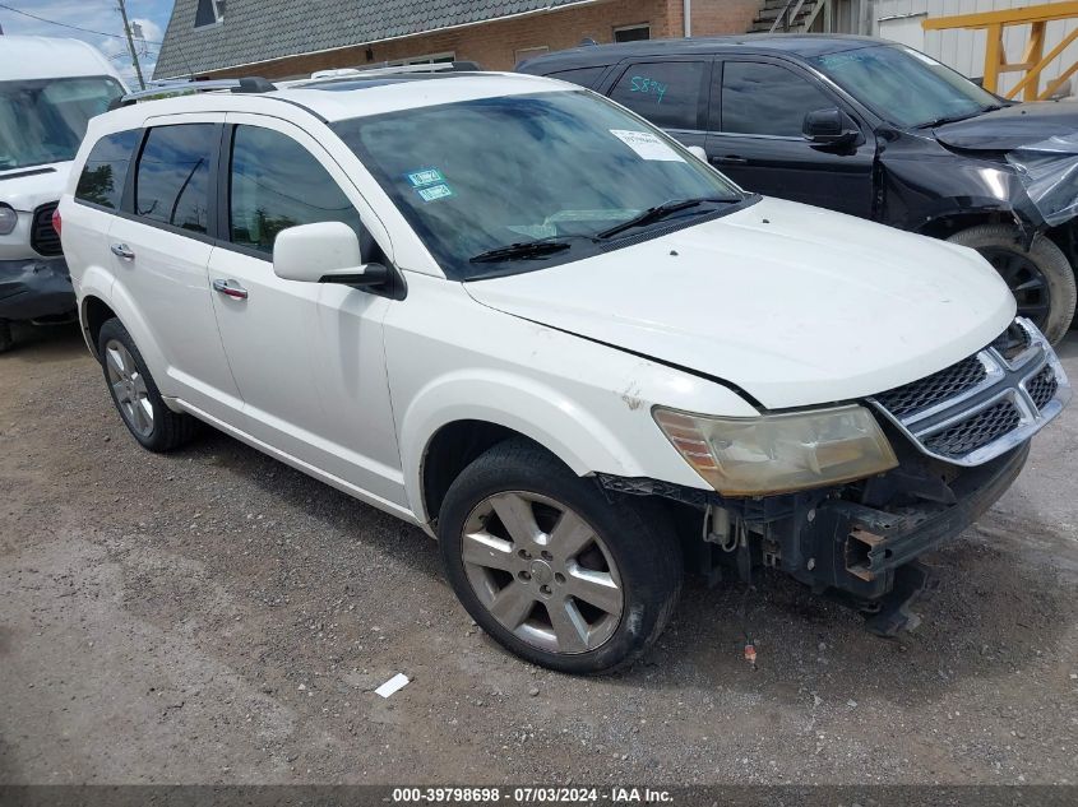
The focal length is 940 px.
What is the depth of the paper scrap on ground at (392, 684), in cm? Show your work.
Opposite edges: (379, 696), (407, 675)
Actual size: about 11.6 cm
Apparent size = sqrt((407 - 379)^2 + (696 - 675)^2) = 35 px
Depth = focal length * actual size / apparent size = 940 * 11.6 / 35 = 311.5 cm
